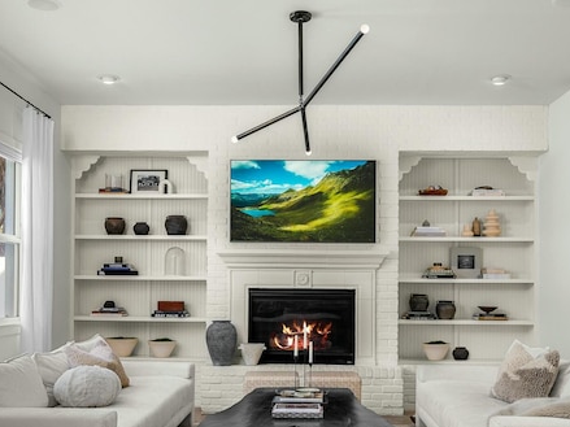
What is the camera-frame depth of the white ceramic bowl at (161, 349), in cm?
709.4
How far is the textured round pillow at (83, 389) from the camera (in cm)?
406.2
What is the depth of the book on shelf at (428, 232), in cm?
705.9
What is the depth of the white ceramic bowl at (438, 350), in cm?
701.6
